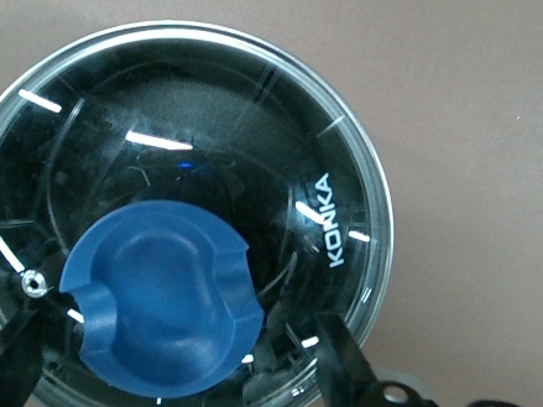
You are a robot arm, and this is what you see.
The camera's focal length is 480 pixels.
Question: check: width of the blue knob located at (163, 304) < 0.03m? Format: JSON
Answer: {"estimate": false}

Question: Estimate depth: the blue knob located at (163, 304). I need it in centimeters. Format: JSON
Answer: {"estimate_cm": 15.0}

